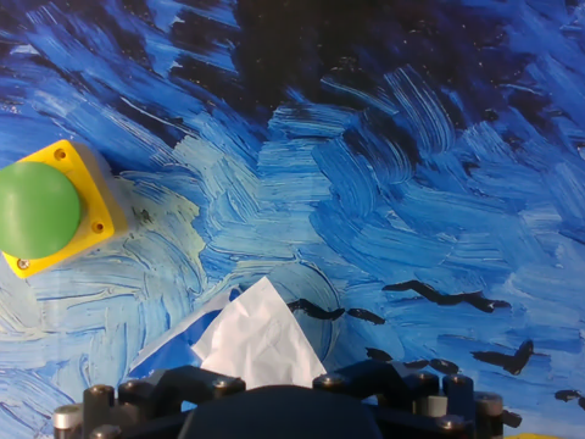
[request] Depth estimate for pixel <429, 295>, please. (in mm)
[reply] roughly 422 mm
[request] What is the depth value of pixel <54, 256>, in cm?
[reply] roughly 35.2 cm
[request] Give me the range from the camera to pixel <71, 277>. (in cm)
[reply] roughly 41.5 cm
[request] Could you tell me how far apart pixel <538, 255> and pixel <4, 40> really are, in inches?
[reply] roughly 17.1 in
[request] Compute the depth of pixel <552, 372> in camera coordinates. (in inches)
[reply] roughly 16.8 in
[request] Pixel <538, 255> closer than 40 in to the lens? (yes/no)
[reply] yes
